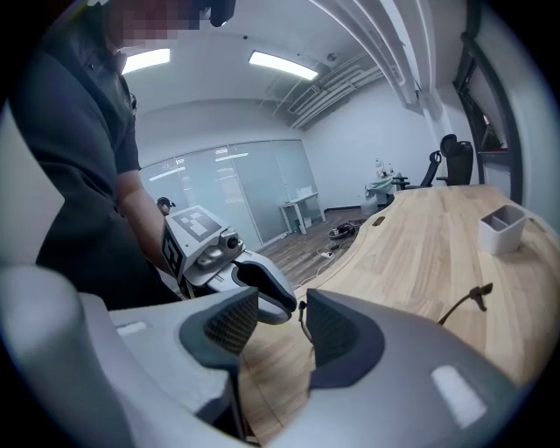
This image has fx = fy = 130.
Q: Camera distance of pixel <308, 184> in centimeters? Roughly is fine. Answer in JSON.
A: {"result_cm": 382}
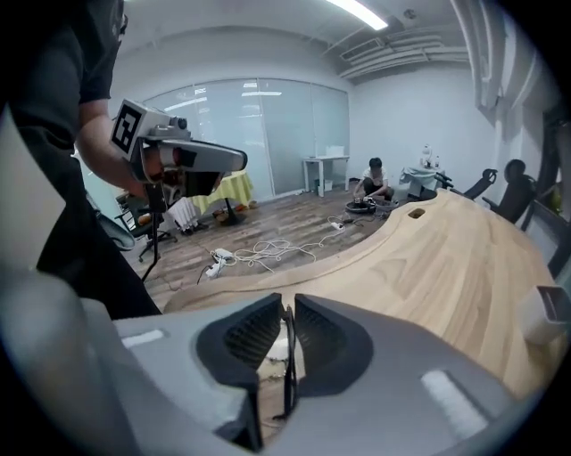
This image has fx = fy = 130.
Q: Camera distance of pixel <324, 210> in centimeters? Roughly is fine. Answer in JSON.
A: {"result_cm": 222}
